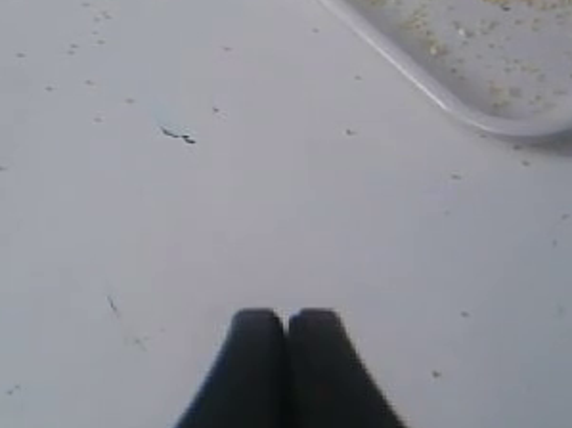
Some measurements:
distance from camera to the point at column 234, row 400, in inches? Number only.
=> 3.7
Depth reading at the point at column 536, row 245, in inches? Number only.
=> 11.0
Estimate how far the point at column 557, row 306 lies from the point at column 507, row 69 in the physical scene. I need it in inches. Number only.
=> 3.8
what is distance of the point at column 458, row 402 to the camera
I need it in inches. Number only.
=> 9.9
